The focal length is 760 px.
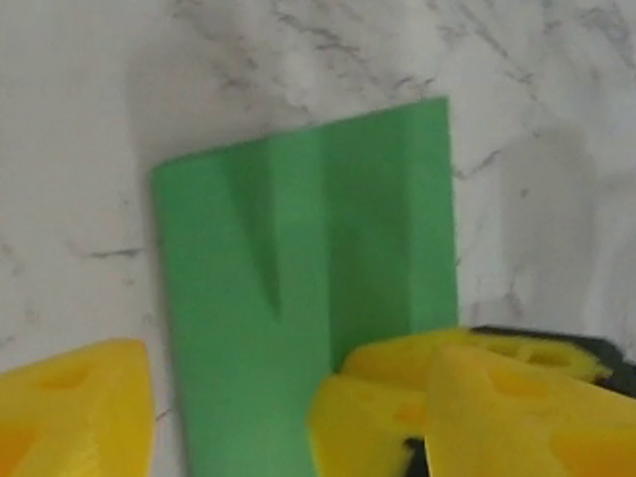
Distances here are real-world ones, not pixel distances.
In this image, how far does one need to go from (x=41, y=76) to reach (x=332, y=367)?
0.357ft

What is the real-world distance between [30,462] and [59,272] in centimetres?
9.0

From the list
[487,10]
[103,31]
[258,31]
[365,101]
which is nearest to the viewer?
[103,31]

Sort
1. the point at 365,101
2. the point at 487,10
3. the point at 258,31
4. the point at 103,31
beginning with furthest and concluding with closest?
the point at 487,10, the point at 365,101, the point at 258,31, the point at 103,31

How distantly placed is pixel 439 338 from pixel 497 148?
0.066m

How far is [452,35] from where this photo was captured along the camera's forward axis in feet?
0.708

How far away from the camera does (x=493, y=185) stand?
240mm

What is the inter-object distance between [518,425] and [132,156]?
10.6 cm

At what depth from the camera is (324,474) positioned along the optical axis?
0.187 meters

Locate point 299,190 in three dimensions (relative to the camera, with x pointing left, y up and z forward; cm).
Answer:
(0.5, 1.2, 18.8)

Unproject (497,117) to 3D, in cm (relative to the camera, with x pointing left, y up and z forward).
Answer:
(-5.6, 3.8, 23.6)

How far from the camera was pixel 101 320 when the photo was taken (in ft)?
0.524

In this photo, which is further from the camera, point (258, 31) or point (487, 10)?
point (487, 10)

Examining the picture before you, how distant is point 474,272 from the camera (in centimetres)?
24.1

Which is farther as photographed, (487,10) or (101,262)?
(487,10)

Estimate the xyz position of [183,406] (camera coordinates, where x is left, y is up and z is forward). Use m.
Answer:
(0.031, -0.038, 0.177)

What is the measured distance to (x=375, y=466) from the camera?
6.47 inches

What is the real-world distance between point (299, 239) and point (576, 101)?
0.422 feet

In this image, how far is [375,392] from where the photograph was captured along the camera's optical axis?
0.184 metres

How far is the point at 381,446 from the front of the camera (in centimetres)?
16.4

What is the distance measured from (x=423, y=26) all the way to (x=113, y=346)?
148mm

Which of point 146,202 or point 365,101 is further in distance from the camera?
point 365,101

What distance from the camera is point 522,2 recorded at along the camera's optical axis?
23.4 centimetres
